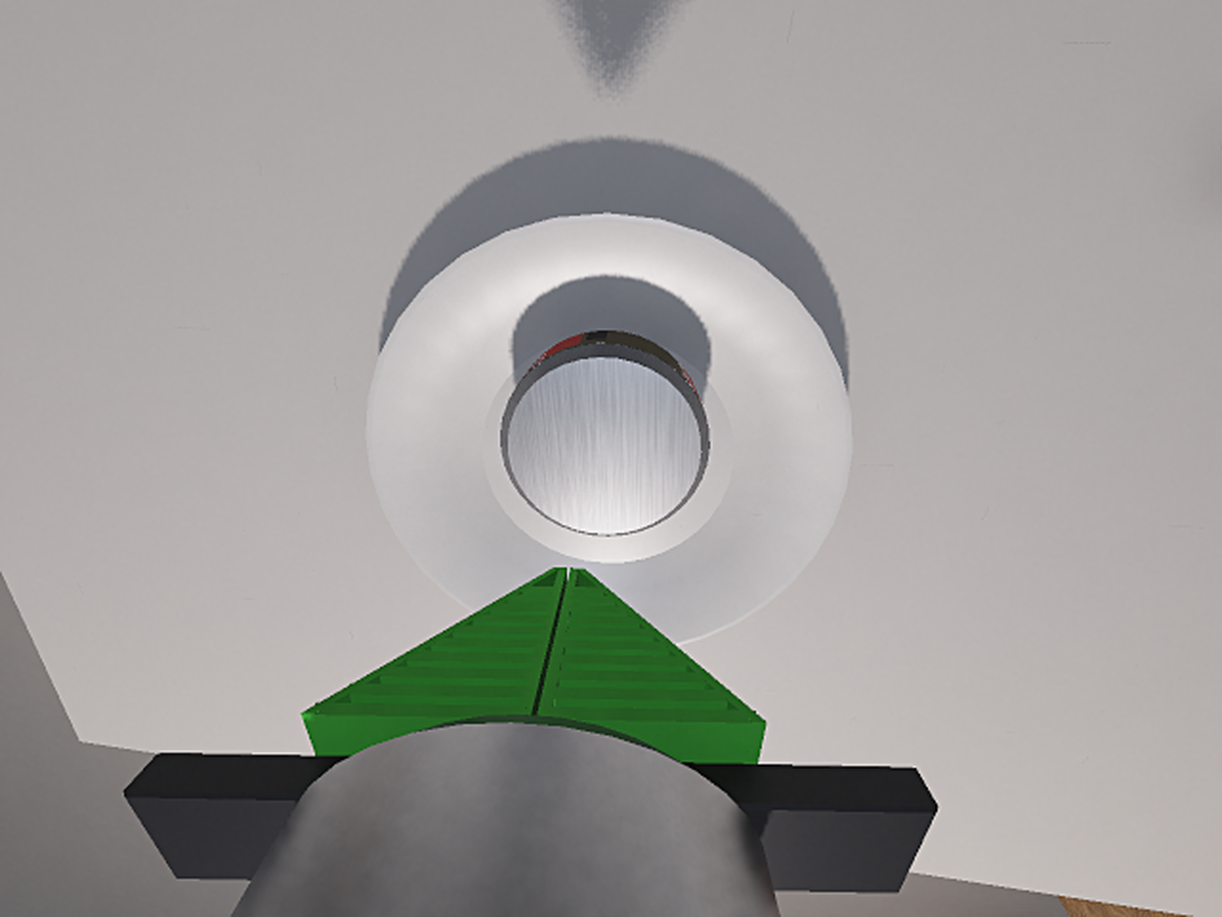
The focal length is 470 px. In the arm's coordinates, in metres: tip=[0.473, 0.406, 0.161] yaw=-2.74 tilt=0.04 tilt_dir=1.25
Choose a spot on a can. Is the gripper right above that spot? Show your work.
Can: pixel (606, 434)
Where the gripper would land: (593, 449)
Gap right in the picture ≈ 0.005 m
Gap up in the picture ≈ 0.008 m
Picture right, in the arm's axes = (cos(yaw), sin(yaw)) = (cos(-2.74), sin(-2.74)) = (-0.920, -0.391)
Picture up, in the arm's axes = (-sin(yaw), cos(yaw)) = (0.391, -0.920)
Move = gap right × picture right + gap up × picture up = 0.005 × (-0.920, -0.391) + 0.008 × (0.391, -0.920) = (-0.001, -0.009) m
New position = tip + move = (0.473, 0.406) + (-0.001, -0.009) = (0.472, 0.397) m
Distance to move = √((-0.001)² + (-0.009)²) = 0.009 m
Lined up (within 0.02 m)? 0.009 < 0.02, so yes
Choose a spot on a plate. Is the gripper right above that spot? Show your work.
Plate: pixel (669, 304)
Where the gripper would land: (593, 449)
Gap right in the picture ≈ 0.029 m
Gap up in the picture ≈ 0.052 m
Picture right, in the arm's axes = (cos(yaw), sin(yaw)) = (cos(-2.74), sin(-2.74)) = (-0.920, -0.391)
Picture up, in the arm's axes = (-sin(yaw), cos(yaw)) = (0.391, -0.920)
Move = gap right × picture right + gap up × picture up = 0.029 × (-0.920, -0.391) + 0.052 × (0.391, -0.920) = (-0.006, -0.059) m
New position = tip + move = (0.473, 0.406) + (-0.006, -0.059) = (0.467, 0.347) m
Distance to move = √((-0.006)² + (-0.059)²) = 0.059 m
Lined up (within 0.02 m)? 0.059 ≥ 0.02, so no
